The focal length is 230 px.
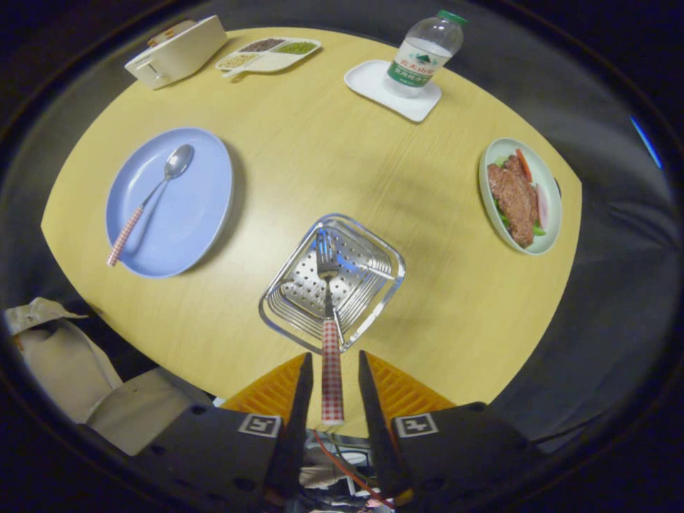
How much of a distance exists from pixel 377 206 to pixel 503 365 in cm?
39.2

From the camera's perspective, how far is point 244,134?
24.9 centimetres

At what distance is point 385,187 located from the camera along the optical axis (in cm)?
26.7

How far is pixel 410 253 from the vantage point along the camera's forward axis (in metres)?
0.276

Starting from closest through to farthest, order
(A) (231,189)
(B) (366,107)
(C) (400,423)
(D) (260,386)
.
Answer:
1. (C) (400,423)
2. (D) (260,386)
3. (A) (231,189)
4. (B) (366,107)

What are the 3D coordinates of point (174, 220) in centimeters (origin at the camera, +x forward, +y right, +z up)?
(24.5, -21.7, 5.7)

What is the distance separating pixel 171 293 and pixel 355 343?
267 millimetres

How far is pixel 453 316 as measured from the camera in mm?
288

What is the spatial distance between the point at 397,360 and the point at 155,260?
0.368 metres

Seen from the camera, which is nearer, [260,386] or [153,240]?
[260,386]

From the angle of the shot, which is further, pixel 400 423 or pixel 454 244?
pixel 454 244

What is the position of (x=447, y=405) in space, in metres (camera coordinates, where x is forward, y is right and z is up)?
(0.074, 0.047, -0.074)

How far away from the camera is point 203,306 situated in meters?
0.263

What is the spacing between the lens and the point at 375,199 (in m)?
0.268

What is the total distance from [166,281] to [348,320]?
25.9 cm

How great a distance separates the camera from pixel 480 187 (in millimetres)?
265

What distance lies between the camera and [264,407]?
77 mm
